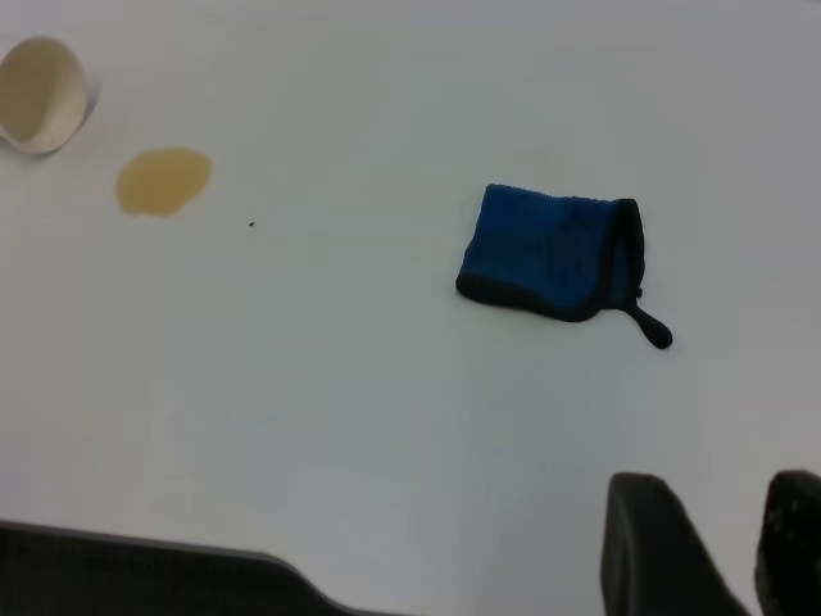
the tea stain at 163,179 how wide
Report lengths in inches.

2.8 in

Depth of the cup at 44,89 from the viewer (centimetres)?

64.5 cm

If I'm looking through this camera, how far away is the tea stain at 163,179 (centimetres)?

62.4 cm

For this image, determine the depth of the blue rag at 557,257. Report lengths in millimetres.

572 mm

